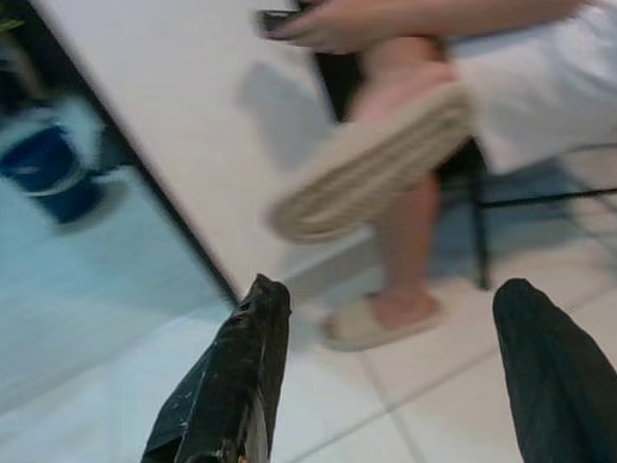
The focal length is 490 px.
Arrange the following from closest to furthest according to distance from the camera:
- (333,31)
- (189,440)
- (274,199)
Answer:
(189,440), (274,199), (333,31)

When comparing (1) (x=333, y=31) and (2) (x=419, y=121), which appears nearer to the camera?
(2) (x=419, y=121)

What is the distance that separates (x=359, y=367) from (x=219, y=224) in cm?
38.9

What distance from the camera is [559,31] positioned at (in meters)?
0.599

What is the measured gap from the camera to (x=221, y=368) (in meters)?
0.074

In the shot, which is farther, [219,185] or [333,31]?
[219,185]

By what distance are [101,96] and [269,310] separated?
30.79 inches

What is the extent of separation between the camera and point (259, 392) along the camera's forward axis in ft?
0.244

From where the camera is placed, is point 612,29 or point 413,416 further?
point 413,416

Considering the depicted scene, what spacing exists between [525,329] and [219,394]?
0.180 feet

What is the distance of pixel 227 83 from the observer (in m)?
0.818

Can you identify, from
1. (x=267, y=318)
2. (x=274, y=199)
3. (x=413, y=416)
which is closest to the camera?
(x=267, y=318)

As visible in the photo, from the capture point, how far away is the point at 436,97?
535 mm

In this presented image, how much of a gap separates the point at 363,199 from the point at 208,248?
1.551 ft

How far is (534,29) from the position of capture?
61.2 cm

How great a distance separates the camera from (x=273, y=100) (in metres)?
0.854

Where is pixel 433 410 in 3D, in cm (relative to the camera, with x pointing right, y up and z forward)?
(22.0, -31.5, 83.4)

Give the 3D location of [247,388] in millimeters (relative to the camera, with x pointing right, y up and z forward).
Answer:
(-9, -23, 71)

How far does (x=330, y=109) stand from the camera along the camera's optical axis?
2.928ft

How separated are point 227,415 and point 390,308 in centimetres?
89.5

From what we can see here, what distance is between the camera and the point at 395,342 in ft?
3.133

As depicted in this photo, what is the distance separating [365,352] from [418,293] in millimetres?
163

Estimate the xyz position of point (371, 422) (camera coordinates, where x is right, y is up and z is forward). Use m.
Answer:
(0.114, -0.346, 0.864)
